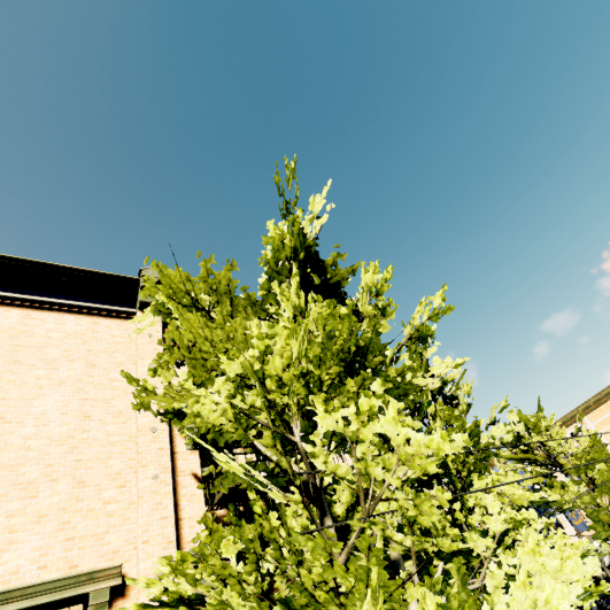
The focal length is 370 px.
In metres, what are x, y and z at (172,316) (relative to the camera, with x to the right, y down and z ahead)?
(-2.35, 0.21, 6.67)

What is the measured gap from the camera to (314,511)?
5.53 meters

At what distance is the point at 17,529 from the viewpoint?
6721 mm

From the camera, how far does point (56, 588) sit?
246 inches

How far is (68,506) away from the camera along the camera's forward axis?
7285mm

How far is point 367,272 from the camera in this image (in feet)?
22.1

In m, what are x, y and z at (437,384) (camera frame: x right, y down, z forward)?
(2.80, 1.68, 7.63)

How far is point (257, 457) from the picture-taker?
352 inches

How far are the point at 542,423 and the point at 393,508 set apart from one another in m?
18.2

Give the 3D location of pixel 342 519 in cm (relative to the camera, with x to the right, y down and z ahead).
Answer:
(61, 340, 577)

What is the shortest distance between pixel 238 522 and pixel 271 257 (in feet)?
14.2

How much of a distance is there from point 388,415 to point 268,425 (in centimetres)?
165

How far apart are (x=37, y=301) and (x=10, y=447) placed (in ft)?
13.4

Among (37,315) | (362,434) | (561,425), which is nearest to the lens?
(362,434)

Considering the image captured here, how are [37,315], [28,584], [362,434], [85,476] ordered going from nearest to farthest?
[362,434]
[28,584]
[85,476]
[37,315]

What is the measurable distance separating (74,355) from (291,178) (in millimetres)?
7198

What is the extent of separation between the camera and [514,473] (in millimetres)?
18792

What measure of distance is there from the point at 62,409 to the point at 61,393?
431mm

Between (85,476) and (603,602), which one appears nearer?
(85,476)

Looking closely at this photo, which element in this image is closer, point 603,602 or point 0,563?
point 0,563

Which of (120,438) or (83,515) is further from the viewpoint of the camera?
(120,438)

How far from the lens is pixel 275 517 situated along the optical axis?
559 cm

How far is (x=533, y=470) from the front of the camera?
18.6 m
